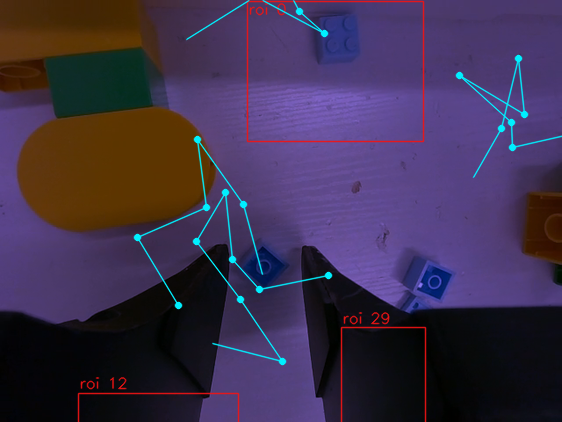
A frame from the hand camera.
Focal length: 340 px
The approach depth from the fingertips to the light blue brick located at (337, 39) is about 2.5 in.
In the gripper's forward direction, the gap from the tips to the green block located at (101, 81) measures 0.9 in.
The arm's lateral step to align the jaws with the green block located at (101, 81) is 2.1 in left.
